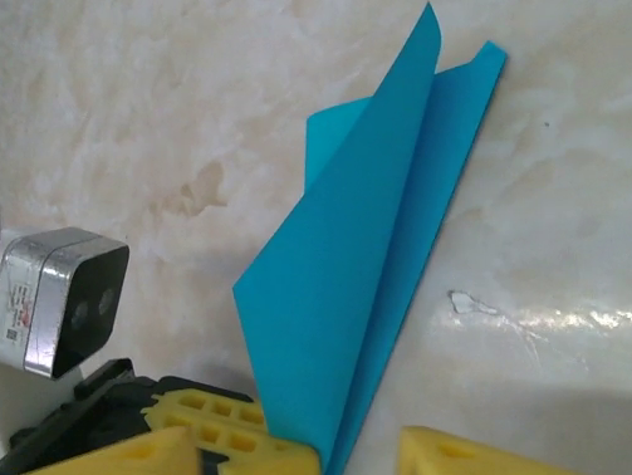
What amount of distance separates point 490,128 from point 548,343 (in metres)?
0.069

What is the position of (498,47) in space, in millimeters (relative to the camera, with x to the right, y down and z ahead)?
(58, -61, 164)

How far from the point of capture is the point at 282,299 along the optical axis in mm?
157

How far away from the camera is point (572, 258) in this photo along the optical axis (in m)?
0.142

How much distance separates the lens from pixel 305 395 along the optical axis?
6.64 inches

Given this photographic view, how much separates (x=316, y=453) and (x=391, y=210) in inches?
3.56

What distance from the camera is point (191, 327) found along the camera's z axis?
263 millimetres

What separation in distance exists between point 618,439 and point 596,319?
3.1 cm

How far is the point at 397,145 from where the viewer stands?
158mm

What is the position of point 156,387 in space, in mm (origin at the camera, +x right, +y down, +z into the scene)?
(-63, 59, 190)

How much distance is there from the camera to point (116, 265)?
0.173 metres

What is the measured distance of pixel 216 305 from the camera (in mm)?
250

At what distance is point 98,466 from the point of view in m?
0.071

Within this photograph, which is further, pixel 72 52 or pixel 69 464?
pixel 72 52

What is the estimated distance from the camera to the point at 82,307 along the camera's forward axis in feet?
0.505

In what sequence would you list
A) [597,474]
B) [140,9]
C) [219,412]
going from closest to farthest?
[597,474]
[219,412]
[140,9]

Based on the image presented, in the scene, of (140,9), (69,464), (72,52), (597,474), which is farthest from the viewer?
(72,52)

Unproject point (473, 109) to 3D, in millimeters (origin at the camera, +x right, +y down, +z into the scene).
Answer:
(51, -41, 165)

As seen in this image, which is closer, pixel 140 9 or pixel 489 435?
pixel 489 435

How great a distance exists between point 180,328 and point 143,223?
8.0 centimetres

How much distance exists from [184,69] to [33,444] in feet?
0.734

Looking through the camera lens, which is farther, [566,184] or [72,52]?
[72,52]

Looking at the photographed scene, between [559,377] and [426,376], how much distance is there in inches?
1.67
